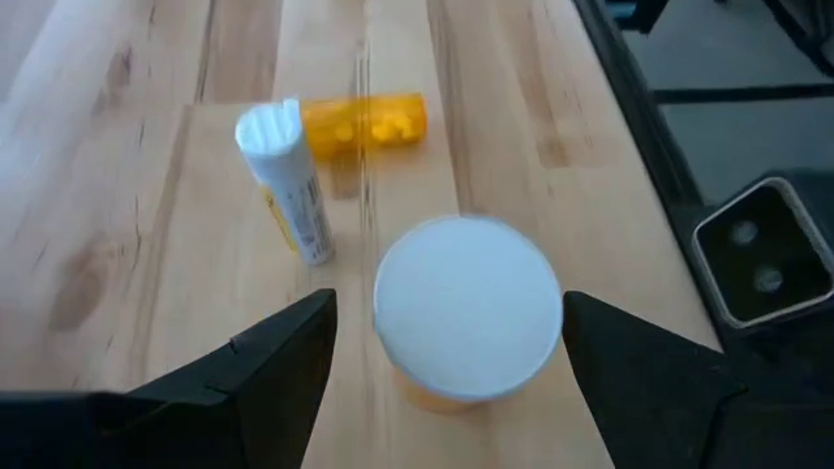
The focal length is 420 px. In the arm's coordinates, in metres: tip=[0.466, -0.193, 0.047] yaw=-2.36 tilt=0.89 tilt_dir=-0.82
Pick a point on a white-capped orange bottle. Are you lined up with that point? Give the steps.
White-capped orange bottle: at (468, 327)
Where the gripper would land if lowered straight down: (458, 311)
Error right in the image ≈ 0.001 m
Error up in the image ≈ -0.008 m
Image right, in the arm's axes = (cos(yaw), sin(yaw)) = (cos(-2.36), sin(-2.36)) = (-0.710, -0.704)
Image up, in the arm's axes = (-sin(yaw), cos(yaw)) = (0.704, -0.710)
Move = error right × image right + error up × image up = 0.001 × (-0.710, -0.704) + (-0.008) × (0.704, -0.710) = (-0.006, 0.005) m
Target = tip + move = (0.466, -0.193) + (-0.006, 0.005) = (0.460, -0.188) m
Length of the move = √((-0.006)² + 0.005²) = 0.008 m
Lined up (within 0.02 m)? 0.008 < 0.02, so yes
